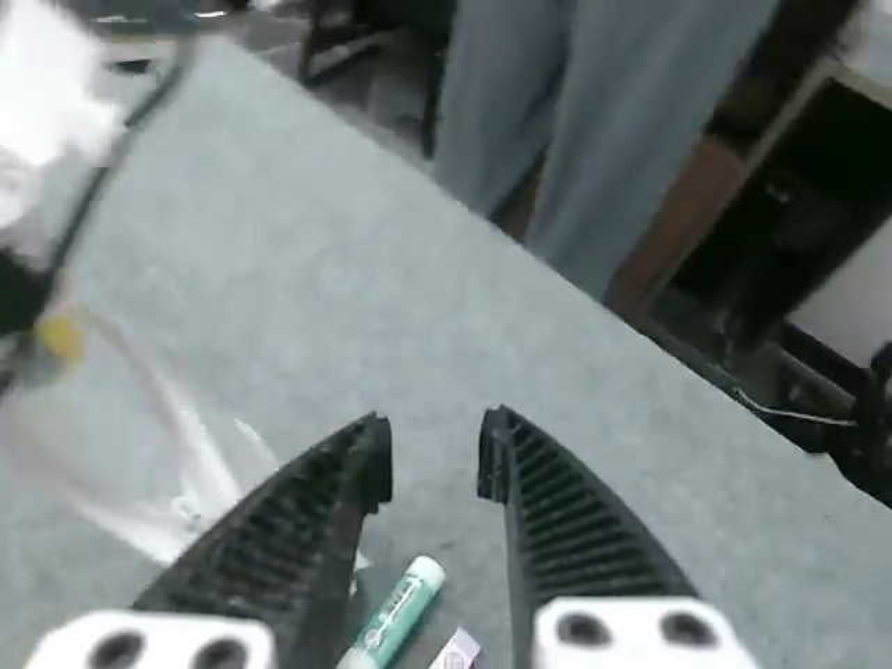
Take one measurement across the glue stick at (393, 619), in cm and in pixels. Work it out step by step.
Actual size ≈ 1.9 cm
Edge pixels: (379, 609), (408, 630)
Size in the image = √((408 - 379)² + (630 - 609)²) = 36 px
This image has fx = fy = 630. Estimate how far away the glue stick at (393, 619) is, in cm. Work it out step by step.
Distance = focal length · actual size / size in the image = 630 · 1.9 / 36 = 33.2 cm
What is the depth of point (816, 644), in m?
0.390
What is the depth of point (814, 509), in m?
0.455
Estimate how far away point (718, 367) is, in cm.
147.5
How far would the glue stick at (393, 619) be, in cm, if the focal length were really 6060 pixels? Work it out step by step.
Distance = focal length · actual size / size in the image = 6060 · 1.9 / 36 = 319.8 cm
